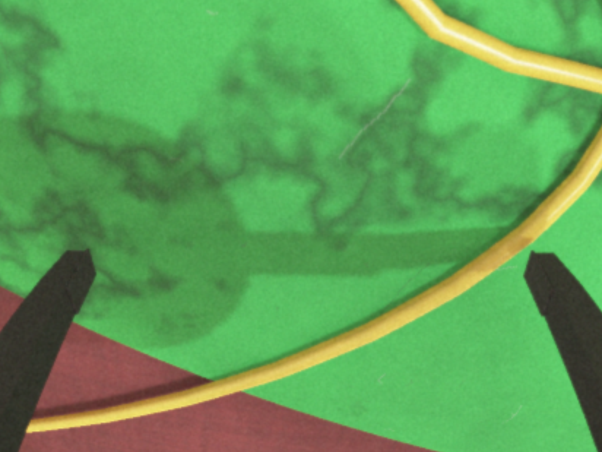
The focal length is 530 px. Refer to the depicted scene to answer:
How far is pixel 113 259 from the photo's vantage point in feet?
0.451

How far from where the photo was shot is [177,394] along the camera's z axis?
16.9 centimetres

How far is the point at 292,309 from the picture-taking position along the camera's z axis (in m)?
0.145

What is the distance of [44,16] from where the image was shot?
9.8 centimetres

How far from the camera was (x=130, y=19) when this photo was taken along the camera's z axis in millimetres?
98

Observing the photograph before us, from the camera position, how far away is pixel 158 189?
0.404 ft

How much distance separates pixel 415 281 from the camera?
5.43 inches

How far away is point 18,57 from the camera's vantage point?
0.103 metres

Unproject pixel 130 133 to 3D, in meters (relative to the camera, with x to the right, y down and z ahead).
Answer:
(-0.038, -0.020, 0.114)

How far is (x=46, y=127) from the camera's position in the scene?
0.374 ft
